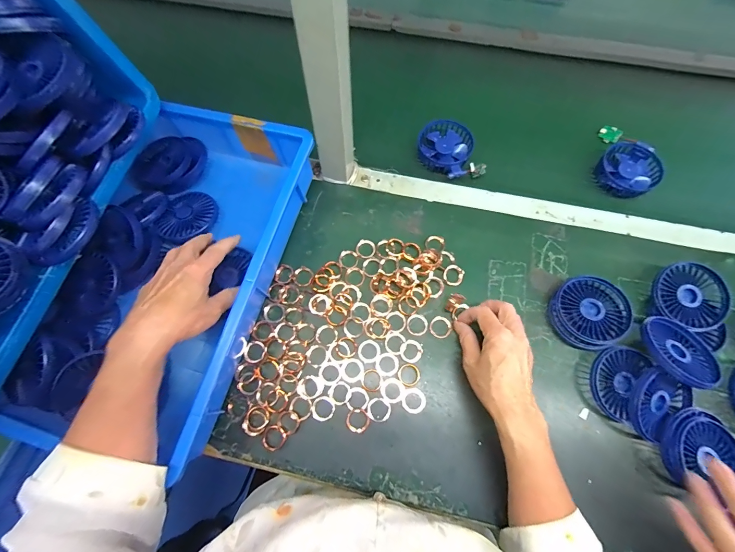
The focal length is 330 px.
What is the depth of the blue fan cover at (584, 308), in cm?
42.6
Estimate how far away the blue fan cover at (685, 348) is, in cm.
38.9
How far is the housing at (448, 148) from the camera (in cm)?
54.4
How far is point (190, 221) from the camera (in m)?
0.463
